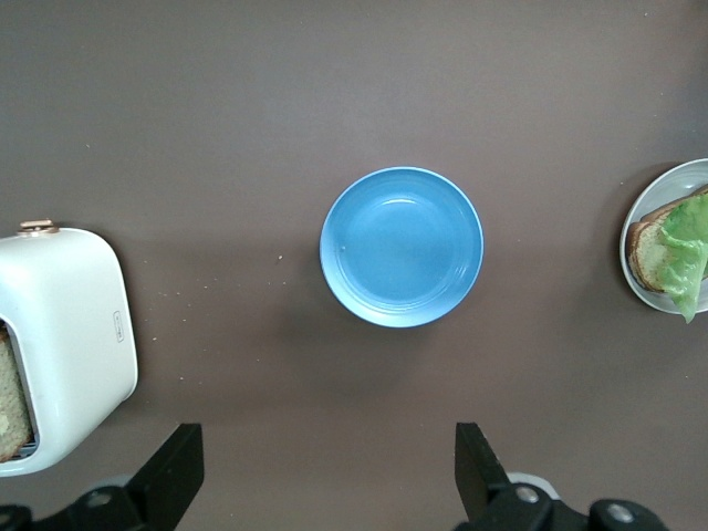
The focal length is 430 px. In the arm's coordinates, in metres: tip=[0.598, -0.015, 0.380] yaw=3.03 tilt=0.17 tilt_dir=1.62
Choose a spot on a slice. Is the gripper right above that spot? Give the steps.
Slice: at (14, 399)
Going straight down, the gripper lands at: (340, 244)
Error right in the image ≈ -0.299 m
Error up in the image ≈ -0.104 m
Image right, in the arm's axes = (cos(yaw), sin(yaw)) = (cos(3.03), sin(3.03)) = (-0.994, 0.111)
Image up, in the arm's axes = (-sin(yaw), cos(yaw)) = (-0.111, -0.994)
Move = error right · image right + error up · image up = -0.299 · (-0.994, 0.111) + (-0.104) · (-0.111, -0.994) = (0.309, 0.070) m
New position = tip + move = (0.598, -0.015) + (0.309, 0.070) = (0.907, 0.055) m
Length of the move = √(0.309² + 0.070²) = 0.317 m
Lined up (within 0.02 m)? 0.317 ≥ 0.02, so no
